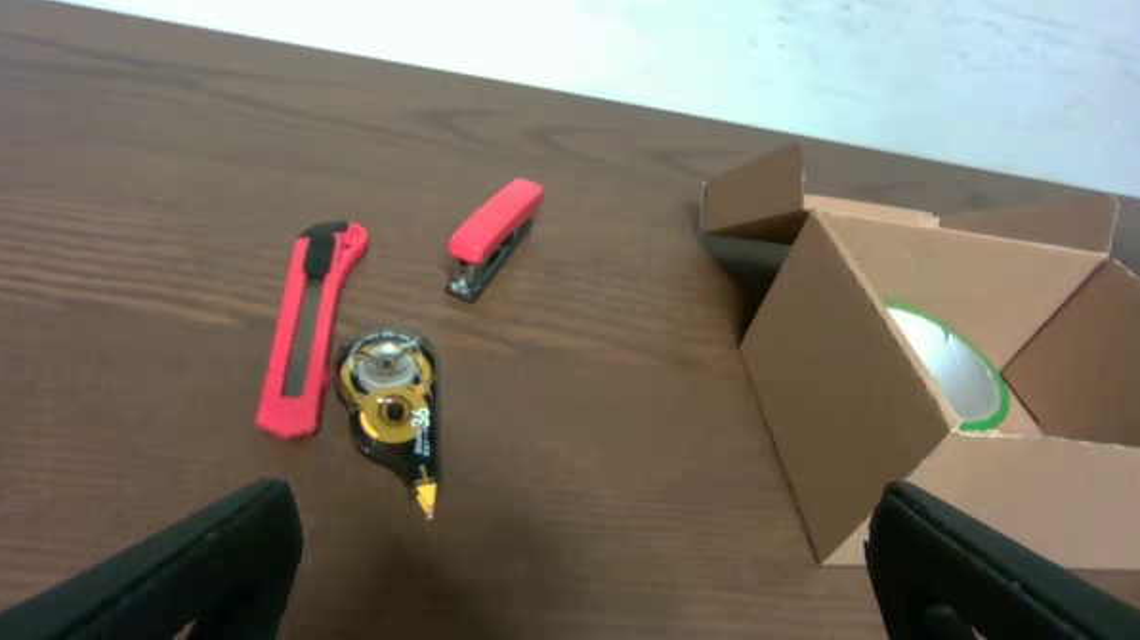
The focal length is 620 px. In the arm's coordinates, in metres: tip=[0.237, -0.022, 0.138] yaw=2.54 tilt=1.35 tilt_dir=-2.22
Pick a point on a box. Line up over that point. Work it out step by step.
Box: at (1068, 476)
Where the gripper would land: below the image
Offset right in the image ≈ 0.211 m
Offset up in the image ≈ 0.089 m
Image right, in the arm's axes = (cos(yaw), sin(yaw)) = (cos(2.54), sin(2.54)) = (-0.824, 0.566)
Image up, in the arm's axes = (-sin(yaw), cos(yaw)) = (-0.566, -0.824)
Move = offset right × image right + offset up × image up = 0.211 × (-0.824, 0.566) + 0.089 × (-0.566, -0.824) = (-0.224, 0.046) m
Target = tip + move = (0.237, -0.022) + (-0.224, 0.046) = (0.013, 0.024) m
Distance to move = √((-0.224)² + 0.046²) = 0.229 m
Lined up before the move (within 0.02 m)? 0.229 ≥ 0.02, so no
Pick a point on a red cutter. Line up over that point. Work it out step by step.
Red cutter: at (331, 247)
Where the gripper would land: below the image
Offset right in the image ≈ -0.110 m
Offset up in the image ≈ 0.230 m
Image right, in the arm's axes = (cos(yaw), sin(yaw)) = (cos(2.54), sin(2.54)) = (-0.824, 0.566)
Image up, in the arm's axes = (-sin(yaw), cos(yaw)) = (-0.566, -0.824)
Move = offset right × image right + offset up × image up = -0.110 × (-0.824, 0.566) + 0.230 × (-0.566, -0.824) = (-0.040, -0.252) m
Target = tip + move = (0.237, -0.022) + (-0.040, -0.252) = (0.197, -0.274) m
Distance to move = √((-0.040)² + (-0.252)²) = 0.255 m
Lined up before the move (within 0.02 m)? 0.255 ≥ 0.02, so no
